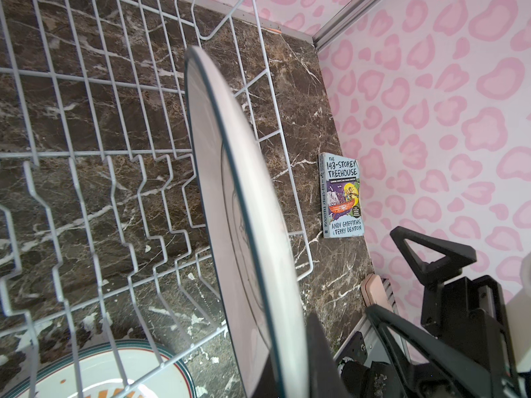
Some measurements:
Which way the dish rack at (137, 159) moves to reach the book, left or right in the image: right.
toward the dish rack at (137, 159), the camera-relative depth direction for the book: closer
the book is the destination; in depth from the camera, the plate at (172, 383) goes farther
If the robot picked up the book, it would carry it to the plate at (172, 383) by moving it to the left in the frame.
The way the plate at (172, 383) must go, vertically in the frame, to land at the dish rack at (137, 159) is up.
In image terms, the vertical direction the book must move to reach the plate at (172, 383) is down.
